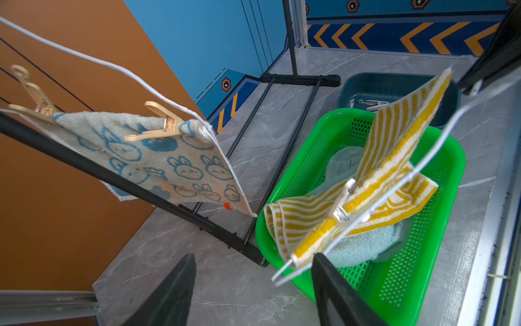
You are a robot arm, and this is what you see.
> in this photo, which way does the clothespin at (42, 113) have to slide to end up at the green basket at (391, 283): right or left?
Right.
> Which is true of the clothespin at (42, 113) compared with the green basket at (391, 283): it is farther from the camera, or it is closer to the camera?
Closer.
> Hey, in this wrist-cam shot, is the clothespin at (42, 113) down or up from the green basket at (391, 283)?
Up.
